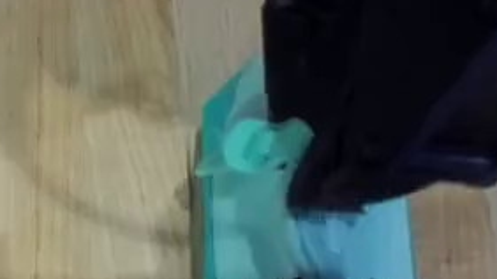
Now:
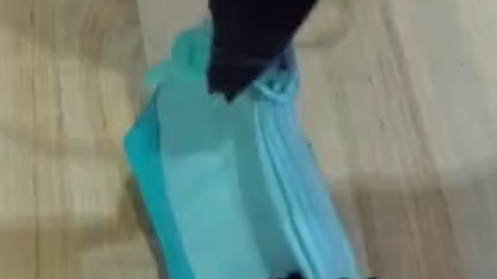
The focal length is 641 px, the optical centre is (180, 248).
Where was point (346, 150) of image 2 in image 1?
hidden
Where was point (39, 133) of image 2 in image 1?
out of view
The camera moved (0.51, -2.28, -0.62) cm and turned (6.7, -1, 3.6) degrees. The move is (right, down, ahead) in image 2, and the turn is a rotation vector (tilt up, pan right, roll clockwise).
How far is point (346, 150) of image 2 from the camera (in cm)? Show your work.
Same point in image 1: hidden, so can't triangulate
Depth ≈ 32.4 cm
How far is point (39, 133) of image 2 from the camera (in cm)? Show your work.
Same point in image 1: out of view, so can't triangulate
Depth ≈ 32.0 cm
